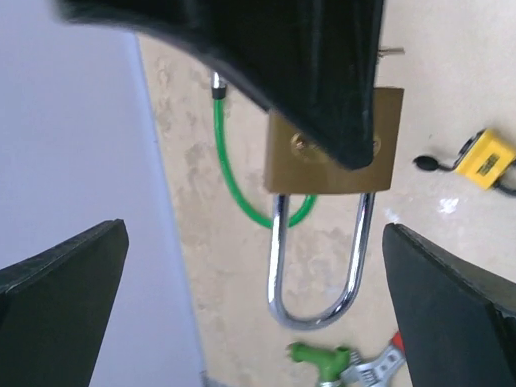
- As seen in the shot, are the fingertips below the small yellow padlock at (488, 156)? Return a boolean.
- True
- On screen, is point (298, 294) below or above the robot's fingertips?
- Below
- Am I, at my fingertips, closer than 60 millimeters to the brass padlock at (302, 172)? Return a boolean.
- True
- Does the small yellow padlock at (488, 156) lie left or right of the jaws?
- Right
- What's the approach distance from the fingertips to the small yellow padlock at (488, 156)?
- 176 millimeters
